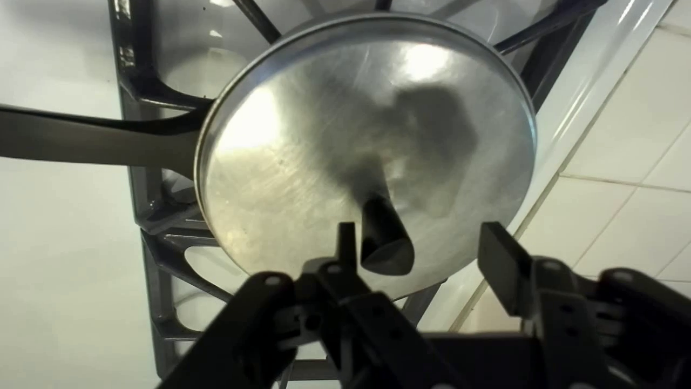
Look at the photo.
**Question:** Measure the straight-line distance from the black knob @ (x=385, y=237) to the round silver metal lid @ (x=338, y=154). Use cm.
**Answer:** Just about 4.0 cm.

**Question:** Measure the black knob @ (x=385, y=237) for me, longest side. Use cm.
**Answer:** It's about 3.3 cm long.

**Question:** Give me the range from the camera to the round silver metal lid @ (x=338, y=154). Use cm.
**Answer:** Maybe 16.6 cm.

